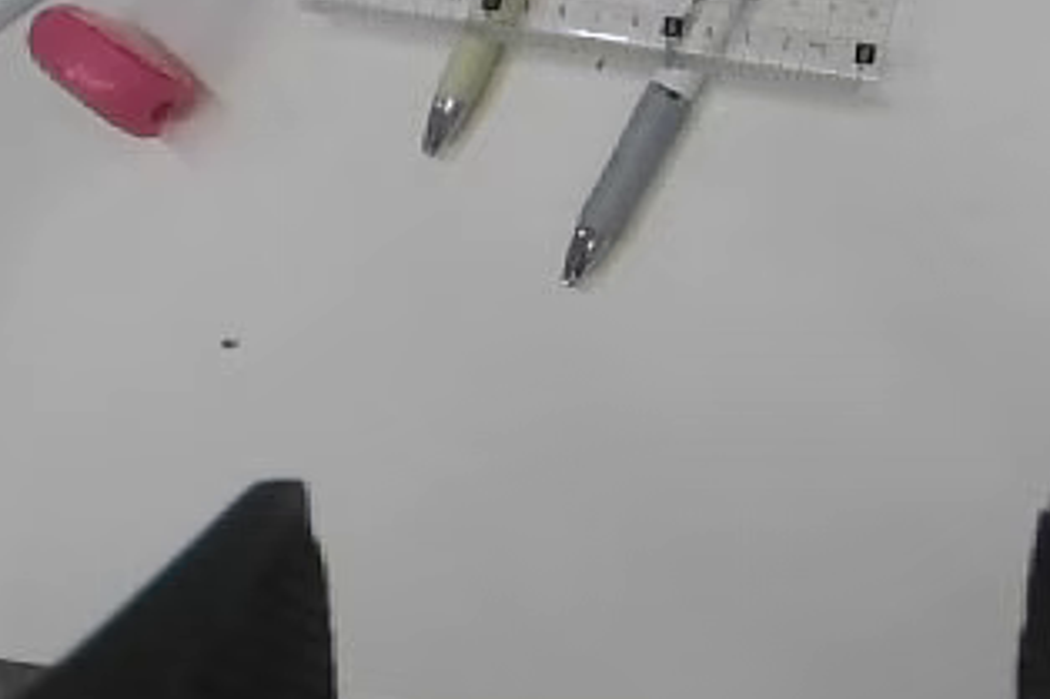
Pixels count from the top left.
What does the pink sharpener measure lengthwise? In m, please. Digits only.
0.044
Camera-to-pink sharpener range? In m, please. Digits only.
0.430
